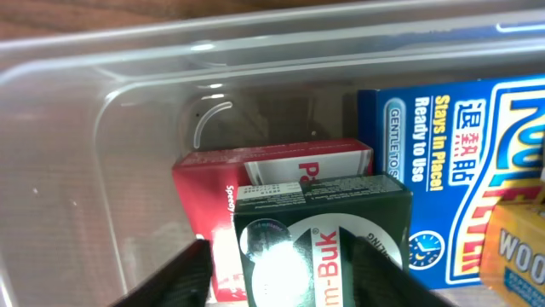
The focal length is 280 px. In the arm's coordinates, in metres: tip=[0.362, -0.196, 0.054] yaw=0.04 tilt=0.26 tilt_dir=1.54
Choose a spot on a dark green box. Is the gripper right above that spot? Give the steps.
Dark green box: pixel (301, 220)
Where the gripper would land: (271, 246)
Error right in the image ~ 0.010 m
Error up in the image ~ 0.010 m
Image right, in the arm's axes = (cos(yaw), sin(yaw)) = (cos(0.04), sin(0.04)) = (0.999, 0.040)
Image up, in the arm's axes = (-sin(yaw), cos(yaw)) = (-0.040, 0.999)
Move = error right * image right + error up * image up = 0.010 * (0.999, 0.040) + 0.010 * (-0.040, 0.999) = (0.010, 0.010) m
Goal = tip + move = (0.362, -0.196) + (0.010, 0.010) = (0.372, -0.186) m
Distance to move = sqrt(0.010**2 + 0.010**2) = 0.014 m
Lined up (within 0.02 m)? 0.014 < 0.02, so yes
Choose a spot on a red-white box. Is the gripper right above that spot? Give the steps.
Red-white box: pixel (210, 173)
Where the gripper would land: (271, 246)
Error right in the image ~ -0.026 m
Error up in the image ~ 0.020 m
Image right, in the arm's axes = (cos(yaw), sin(yaw)) = (cos(0.04), sin(0.04)) = (0.999, 0.040)
Image up, in the arm's axes = (-sin(yaw), cos(yaw)) = (-0.040, 0.999)
Move = error right * image right + error up * image up = -0.026 * (0.999, 0.040) + 0.020 * (-0.040, 0.999) = (-0.027, 0.019) m
Goal = tip + move = (0.362, -0.196) + (-0.027, 0.019) = (0.335, -0.177) m
Distance to move = sqrt((-0.027)**2 + 0.019**2) = 0.033 m
Lined up (within 0.02 m)? 0.033 >= 0.02, so no
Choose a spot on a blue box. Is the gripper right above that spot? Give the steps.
Blue box: pixel (453, 133)
Where the gripper would land: (271, 246)
Error right in the image ~ 0.077 m
Error up in the image ~ 0.038 m
Image right, in the arm's axes = (cos(yaw), sin(yaw)) = (cos(0.04), sin(0.04)) = (0.999, 0.040)
Image up, in the arm's axes = (-sin(yaw), cos(yaw)) = (-0.040, 0.999)
Move = error right * image right + error up * image up = 0.077 * (0.999, 0.040) + 0.038 * (-0.040, 0.999) = (0.075, 0.041) m
Goal = tip + move = (0.362, -0.196) + (0.075, 0.041) = (0.437, -0.155) m
Distance to move = sqrt(0.075**2 + 0.041**2) = 0.085 m
Lined up (within 0.02 m)? 0.085 >= 0.02, so no
